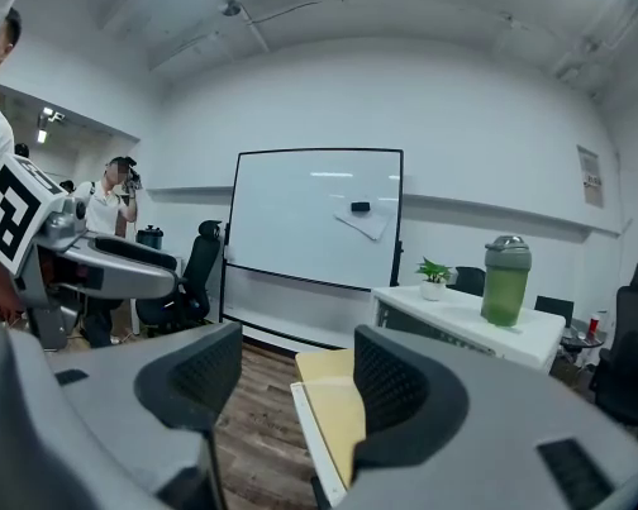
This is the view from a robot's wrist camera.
Operator: Looking at this photo, is the point at <387, 236> farther from the camera than the point at <155, 262>? (yes/no)
Robot: yes
Operator: Estimate the distance between the camera and the point at <141, 168>. Report lengths in metres. Roughly is fine. Reply in plain English.
Robot: About 1.7 m.
Operator: Depth of the point at <336, 339> from the viewer, in metres? Roughly is fine. Reply in plain English.
Robot: Its depth is about 1.5 m.
Operator: Between the point at <336, 339> and the point at <191, 186>, how far is it, in metres? Roughly is fine. Reply in plain English.
Robot: Just about 2.0 m.
Operator: Depth difference? the point at <191, 186> vs. the point at <312, 149>. Report lengths in metres. Roughly is fine. Reply in plain English.
Robot: 0.4 m.
Operator: what is distance of the point at <146, 172> to the camera
Report lengths in metres. Roughly is fine. Reply in plain English.
Robot: It's roughly 1.8 m from the lens.
